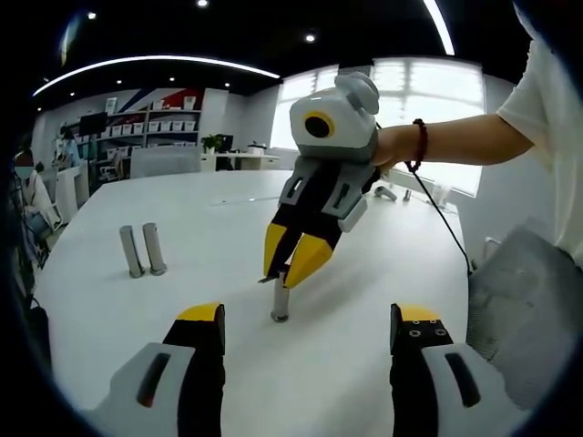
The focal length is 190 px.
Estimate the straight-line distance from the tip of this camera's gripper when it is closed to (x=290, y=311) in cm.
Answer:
8.5

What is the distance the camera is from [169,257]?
0.23 metres

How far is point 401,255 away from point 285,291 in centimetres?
28.5

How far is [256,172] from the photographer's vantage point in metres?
1.12

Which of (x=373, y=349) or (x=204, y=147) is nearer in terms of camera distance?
(x=373, y=349)

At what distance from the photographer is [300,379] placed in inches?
4.57

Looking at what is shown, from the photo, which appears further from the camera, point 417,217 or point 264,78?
point 264,78

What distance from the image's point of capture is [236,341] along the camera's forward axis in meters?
0.14

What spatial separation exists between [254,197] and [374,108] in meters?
0.50

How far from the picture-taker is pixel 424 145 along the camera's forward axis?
201 mm

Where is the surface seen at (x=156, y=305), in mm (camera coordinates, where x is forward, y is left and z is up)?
(146, 159, -89)

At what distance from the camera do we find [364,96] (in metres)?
0.13

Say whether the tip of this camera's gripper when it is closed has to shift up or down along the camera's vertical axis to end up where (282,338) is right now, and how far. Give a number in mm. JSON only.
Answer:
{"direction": "down", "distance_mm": 49}

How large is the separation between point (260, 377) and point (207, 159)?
3.05m

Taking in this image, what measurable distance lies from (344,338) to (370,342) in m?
0.03

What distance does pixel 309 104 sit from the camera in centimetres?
13.8

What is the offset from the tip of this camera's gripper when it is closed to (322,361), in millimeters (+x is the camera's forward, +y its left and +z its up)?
(20, -12, -63)

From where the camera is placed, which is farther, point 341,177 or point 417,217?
point 417,217

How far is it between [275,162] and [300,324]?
11.534 feet

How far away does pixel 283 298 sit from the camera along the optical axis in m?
0.17

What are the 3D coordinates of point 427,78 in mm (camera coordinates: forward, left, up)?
(1679, -1692, 1976)

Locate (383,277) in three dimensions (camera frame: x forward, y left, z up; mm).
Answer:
(273, -121, -85)

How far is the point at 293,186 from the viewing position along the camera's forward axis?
0.19m

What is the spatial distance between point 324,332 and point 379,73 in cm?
334.8

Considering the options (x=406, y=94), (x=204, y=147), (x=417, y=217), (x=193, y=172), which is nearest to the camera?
(x=417, y=217)

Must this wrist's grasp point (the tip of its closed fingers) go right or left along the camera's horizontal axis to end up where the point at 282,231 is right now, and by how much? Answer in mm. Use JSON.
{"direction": "left", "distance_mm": 22}

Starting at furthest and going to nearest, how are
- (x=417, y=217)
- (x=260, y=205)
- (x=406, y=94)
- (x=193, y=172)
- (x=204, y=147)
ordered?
(x=204, y=147) > (x=406, y=94) > (x=193, y=172) > (x=417, y=217) > (x=260, y=205)
